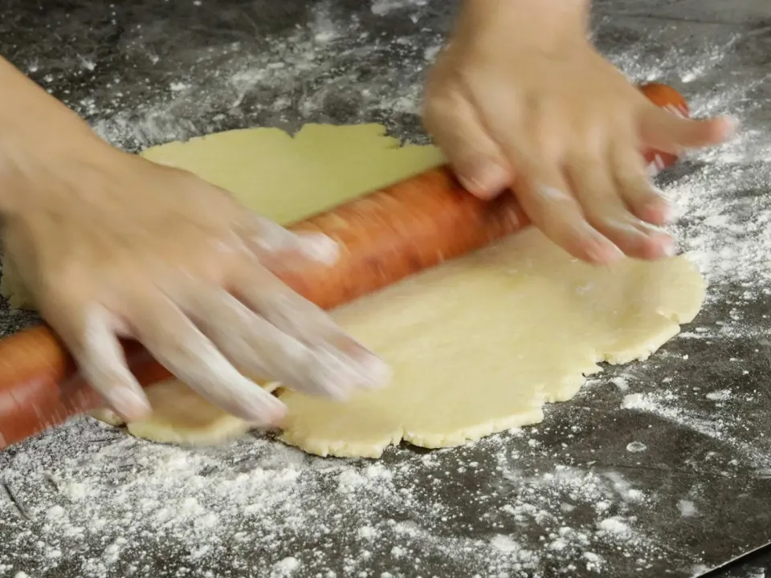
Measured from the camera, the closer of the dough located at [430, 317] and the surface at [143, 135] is the dough located at [430, 317].
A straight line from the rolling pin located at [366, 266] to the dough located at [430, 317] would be 45 millimeters long.
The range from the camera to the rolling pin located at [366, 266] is 623 millimeters.
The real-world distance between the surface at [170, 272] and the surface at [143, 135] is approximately 263 millimeters.
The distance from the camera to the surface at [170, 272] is 571 millimeters.
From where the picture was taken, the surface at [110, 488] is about 586 millimeters away.
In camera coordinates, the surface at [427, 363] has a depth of 624 millimeters.
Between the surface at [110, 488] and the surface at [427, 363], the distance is 147 millimeters.
